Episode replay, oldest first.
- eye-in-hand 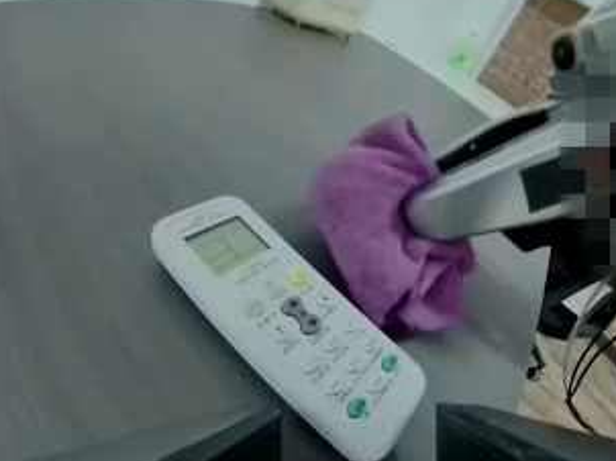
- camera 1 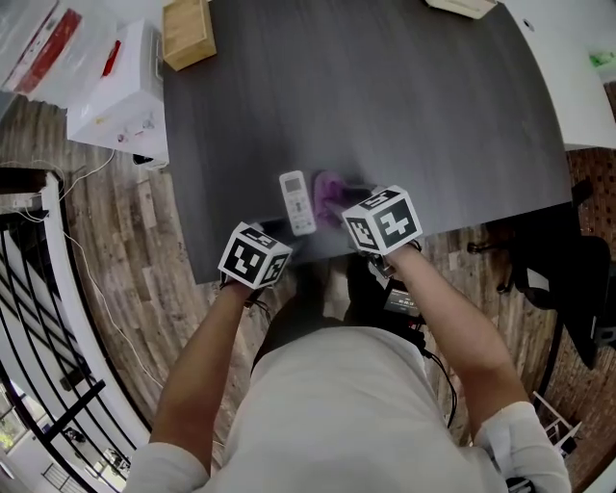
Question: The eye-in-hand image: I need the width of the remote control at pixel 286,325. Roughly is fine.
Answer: 0.05 metres

